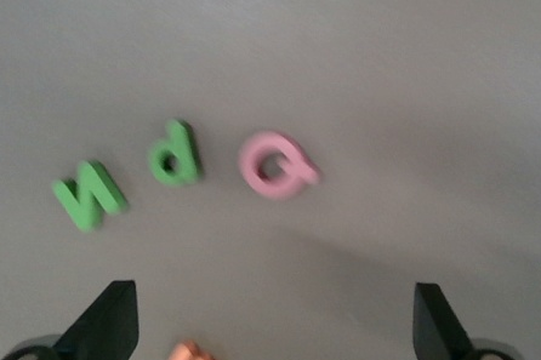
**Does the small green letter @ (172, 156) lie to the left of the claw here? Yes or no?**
yes

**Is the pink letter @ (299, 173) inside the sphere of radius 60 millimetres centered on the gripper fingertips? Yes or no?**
no

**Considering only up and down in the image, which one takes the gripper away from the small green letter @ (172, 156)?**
down

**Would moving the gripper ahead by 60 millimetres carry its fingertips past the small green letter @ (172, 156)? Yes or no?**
no

